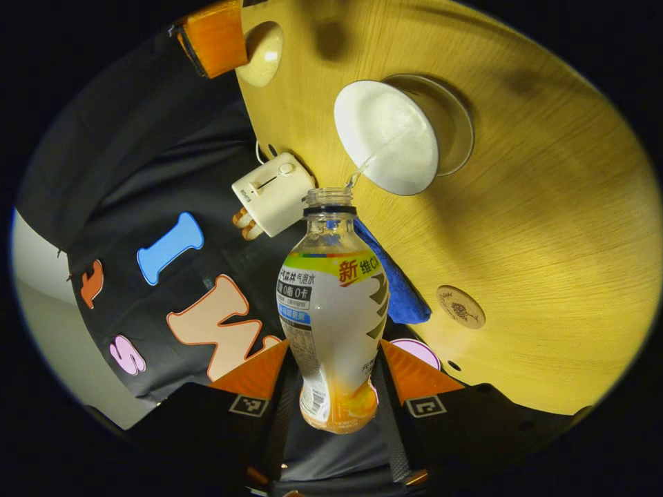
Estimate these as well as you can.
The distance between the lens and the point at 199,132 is fifty-four centimetres.
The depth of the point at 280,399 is eight centimetres.
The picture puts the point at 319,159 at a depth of thirty-three centimetres.
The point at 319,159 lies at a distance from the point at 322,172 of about three centimetres.
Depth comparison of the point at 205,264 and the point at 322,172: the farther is the point at 205,264.
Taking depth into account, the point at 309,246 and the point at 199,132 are seventy-five centimetres apart.
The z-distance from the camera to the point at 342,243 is ten centimetres.
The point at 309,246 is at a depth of ten centimetres.
